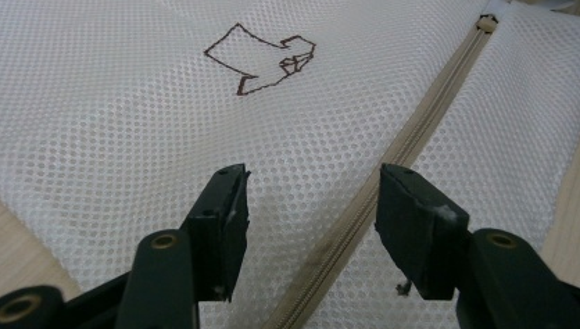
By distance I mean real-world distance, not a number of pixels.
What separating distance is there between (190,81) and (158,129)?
37 mm

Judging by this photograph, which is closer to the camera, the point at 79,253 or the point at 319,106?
the point at 79,253

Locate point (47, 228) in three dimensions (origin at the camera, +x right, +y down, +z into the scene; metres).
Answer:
(-0.107, 0.028, 0.132)

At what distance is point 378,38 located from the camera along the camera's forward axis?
19.5 cm

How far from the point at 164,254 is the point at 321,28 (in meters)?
0.186

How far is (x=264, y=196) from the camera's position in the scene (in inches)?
5.44

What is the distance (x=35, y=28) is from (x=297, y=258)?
228mm

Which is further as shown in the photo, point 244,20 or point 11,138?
point 244,20

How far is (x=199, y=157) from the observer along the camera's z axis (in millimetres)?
154

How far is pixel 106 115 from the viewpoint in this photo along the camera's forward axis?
163 millimetres

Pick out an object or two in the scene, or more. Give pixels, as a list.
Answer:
- zipper (411, 129)

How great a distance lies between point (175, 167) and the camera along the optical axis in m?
0.152

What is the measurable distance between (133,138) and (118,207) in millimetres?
39

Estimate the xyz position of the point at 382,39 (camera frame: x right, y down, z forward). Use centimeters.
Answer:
(5.9, -8.0, 19.3)

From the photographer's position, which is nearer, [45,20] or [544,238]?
[544,238]

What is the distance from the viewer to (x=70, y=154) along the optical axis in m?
0.150

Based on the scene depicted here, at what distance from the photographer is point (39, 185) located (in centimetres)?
14.1

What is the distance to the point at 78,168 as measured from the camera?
0.483ft
